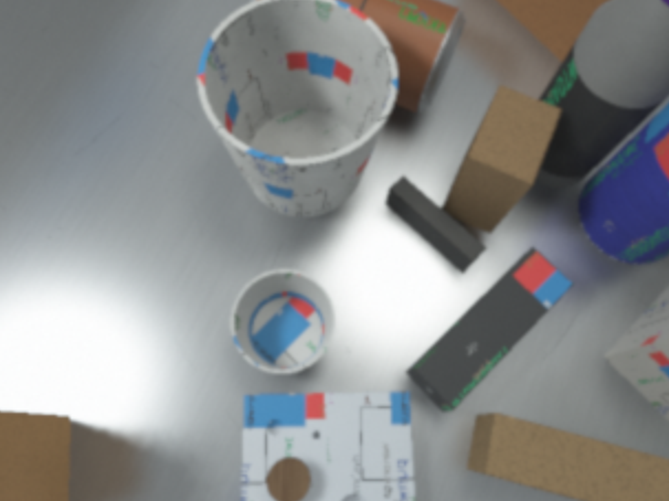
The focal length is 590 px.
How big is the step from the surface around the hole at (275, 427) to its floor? 5 mm
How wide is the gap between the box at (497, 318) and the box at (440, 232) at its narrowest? 16 mm
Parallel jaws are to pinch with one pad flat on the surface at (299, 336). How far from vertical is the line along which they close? 0°
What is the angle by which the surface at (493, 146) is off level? 0°
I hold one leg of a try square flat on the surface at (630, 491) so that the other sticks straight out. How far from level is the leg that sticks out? 90°
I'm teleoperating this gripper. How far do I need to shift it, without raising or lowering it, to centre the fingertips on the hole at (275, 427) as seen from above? 29 mm
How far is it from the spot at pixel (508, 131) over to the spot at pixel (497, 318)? 100 mm
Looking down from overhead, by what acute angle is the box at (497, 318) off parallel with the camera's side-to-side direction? 43°
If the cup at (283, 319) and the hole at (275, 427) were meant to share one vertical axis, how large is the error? 53 mm
